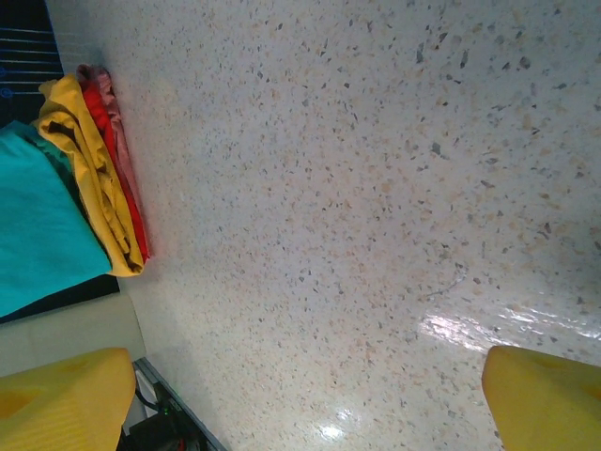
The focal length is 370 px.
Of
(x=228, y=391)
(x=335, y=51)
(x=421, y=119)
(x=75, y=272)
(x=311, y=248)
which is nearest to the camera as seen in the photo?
(x=421, y=119)

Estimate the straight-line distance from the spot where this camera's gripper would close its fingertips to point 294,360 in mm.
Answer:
153

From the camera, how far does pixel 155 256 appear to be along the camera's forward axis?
0.448m

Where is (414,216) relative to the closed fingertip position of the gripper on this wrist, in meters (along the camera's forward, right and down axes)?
(0.046, 0.041, -0.039)

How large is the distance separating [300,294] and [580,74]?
16.0cm

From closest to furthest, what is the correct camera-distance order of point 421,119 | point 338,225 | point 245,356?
1. point 421,119
2. point 338,225
3. point 245,356

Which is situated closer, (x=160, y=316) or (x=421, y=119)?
(x=421, y=119)

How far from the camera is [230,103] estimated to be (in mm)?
226

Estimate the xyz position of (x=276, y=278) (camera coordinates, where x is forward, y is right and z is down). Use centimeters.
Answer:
(23.1, -1.6, 3.1)

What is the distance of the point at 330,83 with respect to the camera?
158mm

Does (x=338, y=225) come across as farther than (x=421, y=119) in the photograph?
Yes

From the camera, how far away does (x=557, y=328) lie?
108 mm

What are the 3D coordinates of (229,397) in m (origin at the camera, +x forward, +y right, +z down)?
(0.354, -0.070, 0.163)

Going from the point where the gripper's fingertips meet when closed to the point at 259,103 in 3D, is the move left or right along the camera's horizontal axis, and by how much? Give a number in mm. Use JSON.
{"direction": "left", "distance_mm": 25}

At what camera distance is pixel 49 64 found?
0.692 metres

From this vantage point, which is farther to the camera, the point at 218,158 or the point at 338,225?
the point at 218,158

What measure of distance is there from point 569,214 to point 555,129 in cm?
2.3

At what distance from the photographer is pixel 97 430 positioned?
7.9 centimetres

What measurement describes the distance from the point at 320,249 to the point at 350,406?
8.9 centimetres

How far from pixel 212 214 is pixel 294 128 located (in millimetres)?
127

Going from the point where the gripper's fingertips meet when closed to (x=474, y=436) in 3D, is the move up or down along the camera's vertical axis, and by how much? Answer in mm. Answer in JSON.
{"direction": "down", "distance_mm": 45}

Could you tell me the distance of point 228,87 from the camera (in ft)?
0.732

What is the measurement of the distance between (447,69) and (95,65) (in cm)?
49.1

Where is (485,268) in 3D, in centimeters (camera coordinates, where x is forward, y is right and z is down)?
(12.2, 6.1, 1.3)

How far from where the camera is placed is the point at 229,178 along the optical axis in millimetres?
249

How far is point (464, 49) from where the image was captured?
11.1 cm

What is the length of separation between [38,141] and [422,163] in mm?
406
